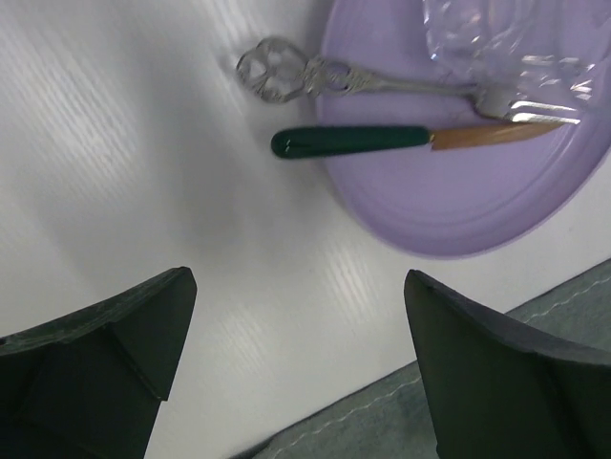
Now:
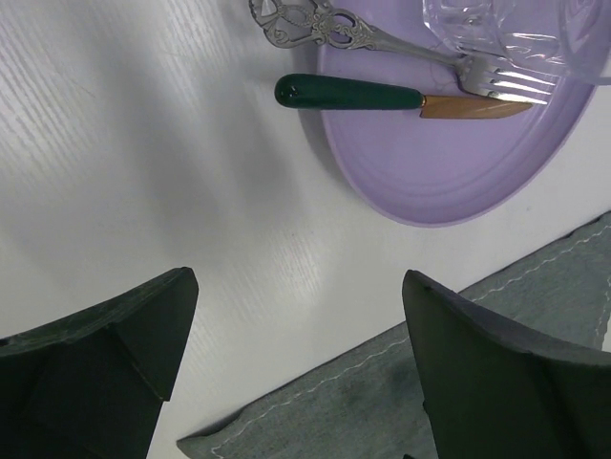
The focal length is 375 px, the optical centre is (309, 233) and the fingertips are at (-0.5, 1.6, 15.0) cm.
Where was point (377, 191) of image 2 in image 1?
[392, 225]
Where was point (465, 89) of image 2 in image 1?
[483, 114]
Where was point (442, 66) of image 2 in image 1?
[453, 96]
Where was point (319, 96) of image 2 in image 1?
[318, 145]
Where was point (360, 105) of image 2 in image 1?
[362, 150]
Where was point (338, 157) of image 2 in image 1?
[346, 198]
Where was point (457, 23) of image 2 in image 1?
[466, 52]
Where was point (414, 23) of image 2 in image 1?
[421, 57]
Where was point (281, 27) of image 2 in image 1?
[272, 85]
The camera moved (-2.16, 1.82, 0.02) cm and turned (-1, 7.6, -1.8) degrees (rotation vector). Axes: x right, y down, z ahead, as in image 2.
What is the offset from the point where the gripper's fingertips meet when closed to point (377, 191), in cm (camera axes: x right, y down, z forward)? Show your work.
Same point in image 1: (392, 225)
Lens distortion: small
Corrected for the turn = (392, 225) rotated by (1, -7.6, 1.8) degrees = (341, 220)
Parallax in x = 341 - 377 = -36 px
Pixels from centre = 341 - 309 = 32 px
Depth = (focal length * move right - pixels from centre * move ahead) / parallax = (375 * (-2.16) - 32 * 0.02) / (-36) = (-810 - 0.64) / (-36) = -810.64 / (-36) = 22.5 cm
Right of the camera = (x - centre x) * depth / focal length = (377 - 309) * 22.5 / 375 = 4.1 cm
Down from the camera = (y - centre y) * depth / focal length = (191 - 233) * 22.5 / 375 = -2.5 cm
Offset = (right, down, depth) - fingertips = (4.1, -2.5, 22.5) - (-0.5, 1.6, 15.0) = (4.6, -4.1, 7.5) cm
Between the fingers? no
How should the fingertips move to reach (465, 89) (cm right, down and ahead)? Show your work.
Same point in image 1: (483, 114)
Lens distortion: small
Corrected for the turn = (483, 114) rotated by (1, -7.6, 1.8) degrees = (430, 118)
Parallax in x = 430 - 465 = -35 px
Pixels from centre = 430 - 309 = 121 px
Depth = (focal length * move right - pixels from centre * move ahead) / parallax = (375 * (-2.16) - 121 * 0.02) / (-35) = (-810 - 2.42) / (-35) = -812.42 / (-35) = 23.2 cm
Right of the camera = (x - centre x) * depth / focal length = (465 - 309) * 23.2 / 375 = 9.7 cm
Down from the camera = (y - centre y) * depth / focal length = (89 - 233) * 23.2 / 375 = -8.9 cm
Offset = (right, down, depth) - fingertips = (9.7, -8.9, 23.2) - (-0.5, 1.6, 15.0) = (10.2, -10.5, 8.2) cm
Between the fingers? no
